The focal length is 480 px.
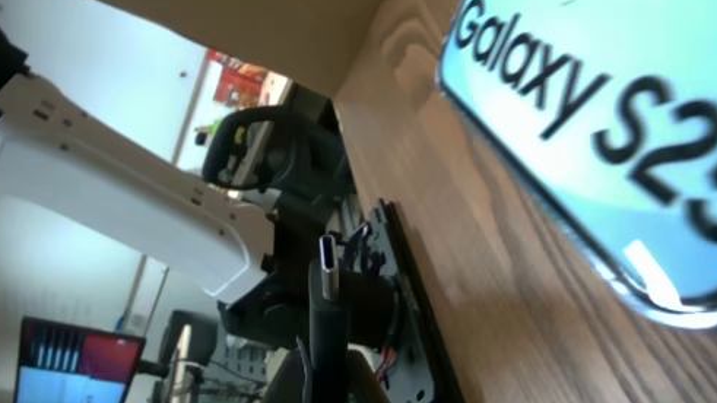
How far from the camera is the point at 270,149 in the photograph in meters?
1.74

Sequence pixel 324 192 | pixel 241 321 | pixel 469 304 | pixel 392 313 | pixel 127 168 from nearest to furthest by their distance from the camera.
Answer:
pixel 127 168 < pixel 241 321 < pixel 469 304 < pixel 392 313 < pixel 324 192

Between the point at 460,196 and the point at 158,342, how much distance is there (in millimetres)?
2684

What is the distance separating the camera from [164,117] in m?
2.07

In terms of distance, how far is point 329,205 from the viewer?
1.85 m

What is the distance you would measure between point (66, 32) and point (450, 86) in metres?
2.25

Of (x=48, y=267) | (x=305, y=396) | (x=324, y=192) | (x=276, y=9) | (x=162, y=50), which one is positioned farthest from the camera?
(x=48, y=267)

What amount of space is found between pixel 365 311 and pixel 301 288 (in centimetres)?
8.1

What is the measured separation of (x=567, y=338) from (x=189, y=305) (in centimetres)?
259.8

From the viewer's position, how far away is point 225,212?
1.092 ft

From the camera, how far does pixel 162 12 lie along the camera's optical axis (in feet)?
2.31

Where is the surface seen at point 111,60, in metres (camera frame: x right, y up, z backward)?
(-1.045, 0.597, -1.926)

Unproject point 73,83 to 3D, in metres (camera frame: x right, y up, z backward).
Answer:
(-1.223, 0.505, -1.941)

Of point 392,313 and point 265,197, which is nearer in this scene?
point 392,313

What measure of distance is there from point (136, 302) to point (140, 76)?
4.111ft

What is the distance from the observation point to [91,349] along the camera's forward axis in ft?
4.02

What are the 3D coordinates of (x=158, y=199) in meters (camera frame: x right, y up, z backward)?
(-0.127, 0.001, -0.293)

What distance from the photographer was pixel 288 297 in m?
0.34

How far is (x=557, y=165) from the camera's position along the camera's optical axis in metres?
0.05

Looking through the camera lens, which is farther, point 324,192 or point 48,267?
point 48,267

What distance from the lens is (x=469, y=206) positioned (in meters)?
0.41

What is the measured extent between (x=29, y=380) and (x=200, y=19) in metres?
1.13

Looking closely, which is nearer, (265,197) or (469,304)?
(469,304)
